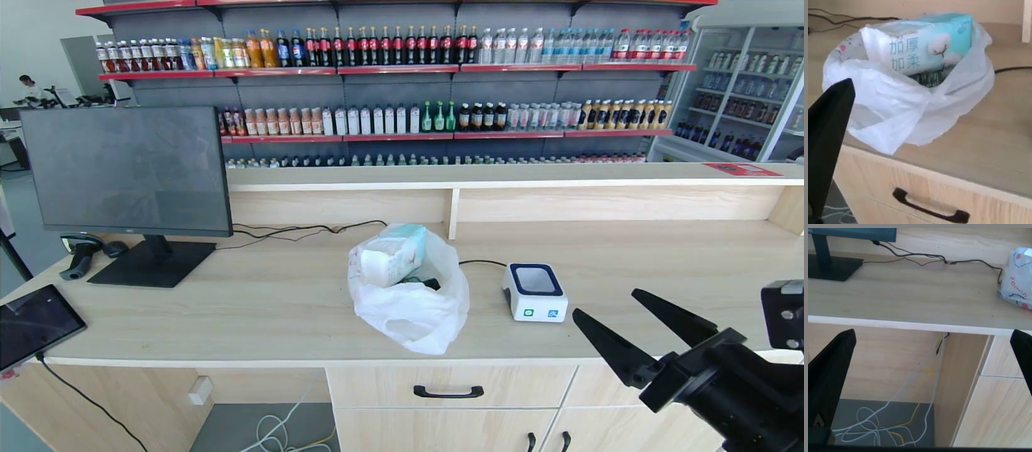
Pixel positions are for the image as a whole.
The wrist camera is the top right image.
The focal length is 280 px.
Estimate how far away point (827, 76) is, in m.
0.39
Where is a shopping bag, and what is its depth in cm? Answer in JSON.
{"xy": [898, 119], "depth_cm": 34.9}
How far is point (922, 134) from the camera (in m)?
0.35
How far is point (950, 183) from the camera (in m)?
0.38
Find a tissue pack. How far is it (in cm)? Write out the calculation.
Location: (926, 39)
Edge pixels: (915, 20), (923, 72)
Size in the image = √((923 − 915)² + (72 − 20)²) = 53 px
Real size ≈ 9.4 cm
Distance from the camera = focal length × real size / size in the image = 280 × 9.4 / 53 = 49.7 cm
